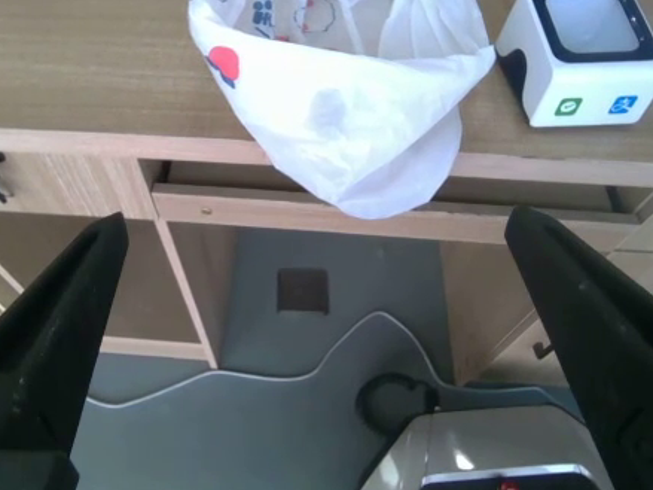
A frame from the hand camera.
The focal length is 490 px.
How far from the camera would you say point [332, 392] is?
Approx. 39.7 inches
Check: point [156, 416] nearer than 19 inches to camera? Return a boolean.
False
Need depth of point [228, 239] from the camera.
Approx. 39.9 inches
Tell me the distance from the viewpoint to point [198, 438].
Approx. 36.8 inches
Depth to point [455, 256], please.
Approx. 42.3 inches
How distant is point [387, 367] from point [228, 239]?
Approx. 16.9 inches
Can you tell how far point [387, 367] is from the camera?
Approx. 41.3 inches
